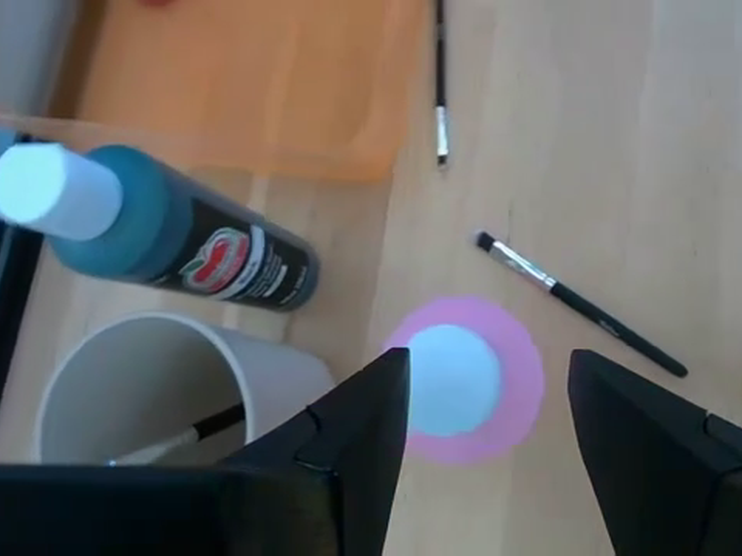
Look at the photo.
Q: Sweeping your eyes across from the right edge, would the cup be seen before or after the midpoint?
A: after B: before
A: A
Q: From the camera's view, if the gripper moved a little leftward, would the space between it and the cup get smaller or larger?
A: larger B: smaller
A: B
Q: Reading the picture downward from its upper edge, which comes last, the dark teal bottle near [139, 229] or the cup?
A: the dark teal bottle B: the cup
A: B
